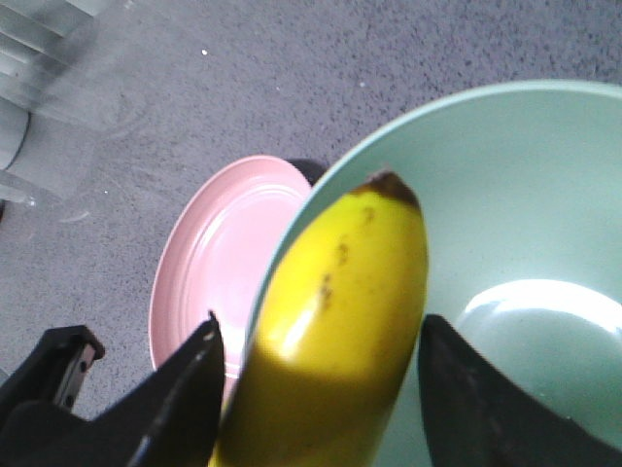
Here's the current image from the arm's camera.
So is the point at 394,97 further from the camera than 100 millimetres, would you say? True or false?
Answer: True
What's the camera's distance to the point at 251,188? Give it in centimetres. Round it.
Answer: About 39 centimetres
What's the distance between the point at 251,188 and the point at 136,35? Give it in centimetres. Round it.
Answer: About 49 centimetres
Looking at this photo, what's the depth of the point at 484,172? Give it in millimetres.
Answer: About 195 millimetres
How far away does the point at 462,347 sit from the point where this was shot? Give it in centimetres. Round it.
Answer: About 9 centimetres
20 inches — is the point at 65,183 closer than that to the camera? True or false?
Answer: False
